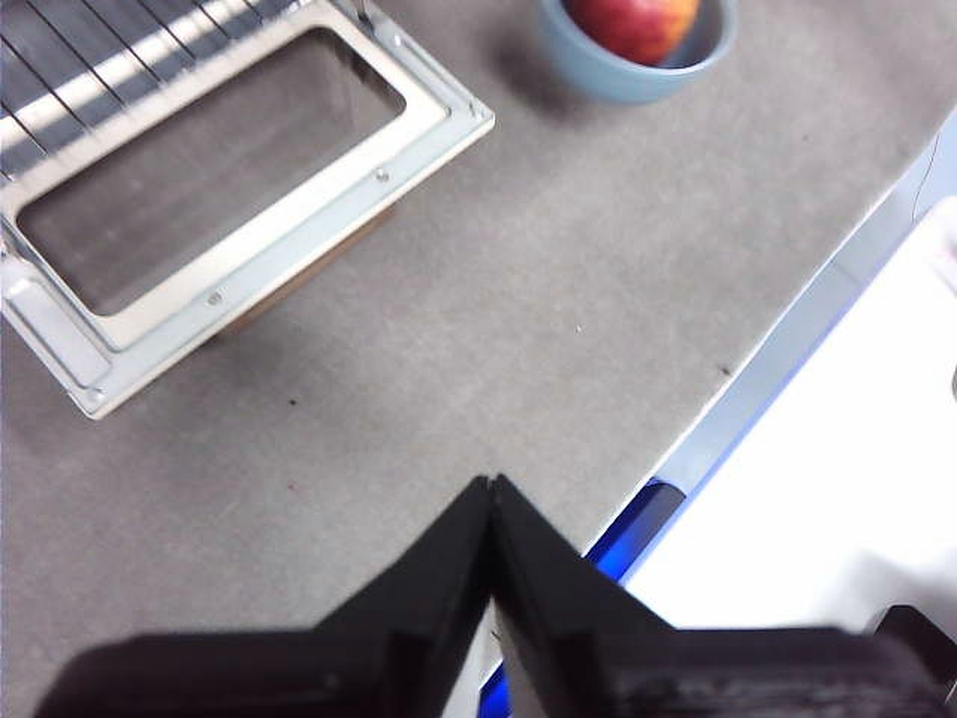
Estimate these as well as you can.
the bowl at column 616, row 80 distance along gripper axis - 352 millimeters
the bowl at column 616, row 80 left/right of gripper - Right
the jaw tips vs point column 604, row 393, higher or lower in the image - Lower
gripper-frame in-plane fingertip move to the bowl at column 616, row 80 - 78 millimeters right and 86 millimeters up
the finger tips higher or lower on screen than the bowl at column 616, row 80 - Lower
